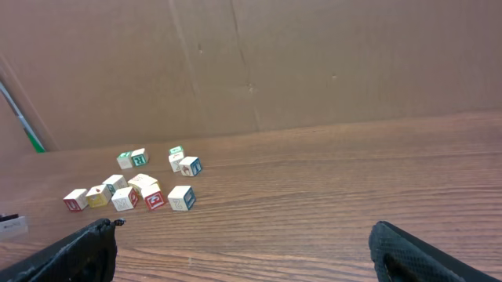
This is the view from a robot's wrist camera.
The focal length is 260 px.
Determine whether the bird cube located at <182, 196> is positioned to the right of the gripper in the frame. Nope
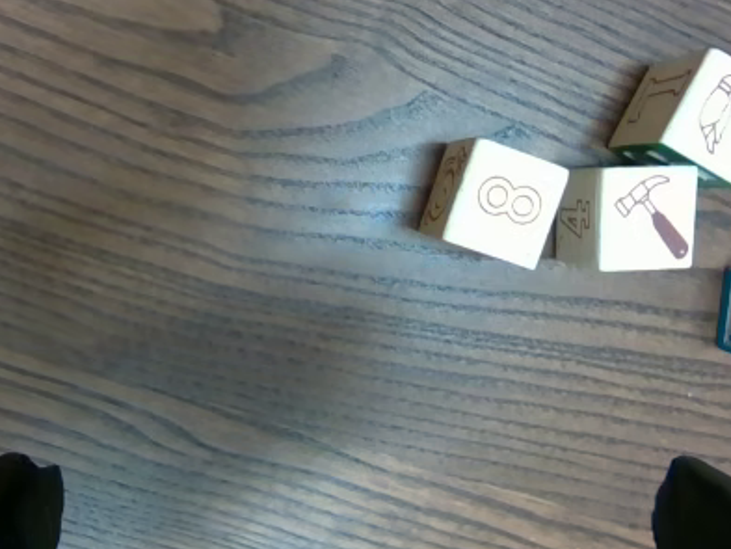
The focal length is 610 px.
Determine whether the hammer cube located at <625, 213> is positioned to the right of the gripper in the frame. Yep
